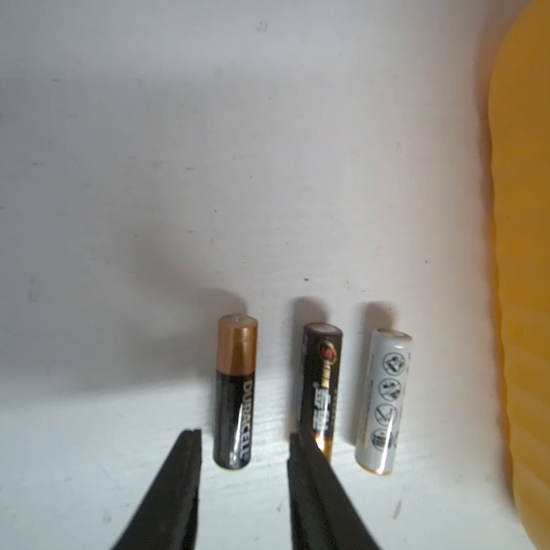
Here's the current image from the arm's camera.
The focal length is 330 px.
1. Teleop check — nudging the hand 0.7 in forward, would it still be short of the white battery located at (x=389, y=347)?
yep
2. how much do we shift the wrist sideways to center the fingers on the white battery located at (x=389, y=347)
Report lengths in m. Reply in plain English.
The off-center distance of the white battery located at (x=389, y=347) from the gripper centerline is 0.050 m to the right.
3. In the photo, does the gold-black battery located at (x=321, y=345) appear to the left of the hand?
nope
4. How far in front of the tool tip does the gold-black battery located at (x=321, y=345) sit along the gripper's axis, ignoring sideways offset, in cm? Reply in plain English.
The gripper's remaining advance to be level with the gold-black battery located at (x=321, y=345) is 2.6 cm.
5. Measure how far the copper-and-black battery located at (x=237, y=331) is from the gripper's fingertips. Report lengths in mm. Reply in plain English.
The gap between the jaw tips and the copper-and-black battery located at (x=237, y=331) is about 31 mm.
